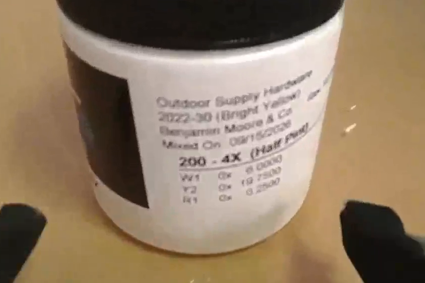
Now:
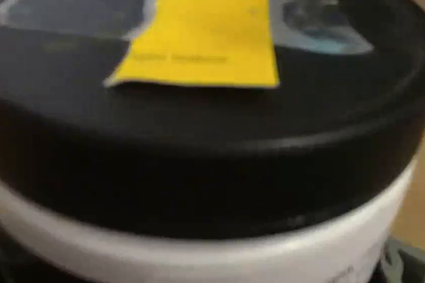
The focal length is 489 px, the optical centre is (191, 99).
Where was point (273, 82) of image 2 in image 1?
moved
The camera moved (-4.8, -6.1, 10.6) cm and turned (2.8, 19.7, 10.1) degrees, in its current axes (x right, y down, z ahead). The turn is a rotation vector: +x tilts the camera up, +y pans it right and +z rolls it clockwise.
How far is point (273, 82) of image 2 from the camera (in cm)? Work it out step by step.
In image 1: it moved, so can't triangulate
Depth by eye ≈ 6.1 cm
